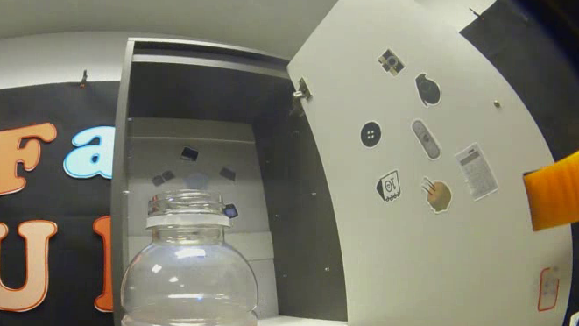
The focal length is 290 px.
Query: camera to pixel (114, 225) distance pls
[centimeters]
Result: 27.7 centimeters
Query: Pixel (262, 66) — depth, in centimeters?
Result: 61.6 centimeters
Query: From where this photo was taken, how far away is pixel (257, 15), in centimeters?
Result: 160.4 centimeters
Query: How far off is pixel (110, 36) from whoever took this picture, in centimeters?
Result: 111.7 centimeters
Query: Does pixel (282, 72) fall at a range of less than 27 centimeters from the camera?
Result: no
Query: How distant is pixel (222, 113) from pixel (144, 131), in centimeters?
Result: 22.7 centimeters
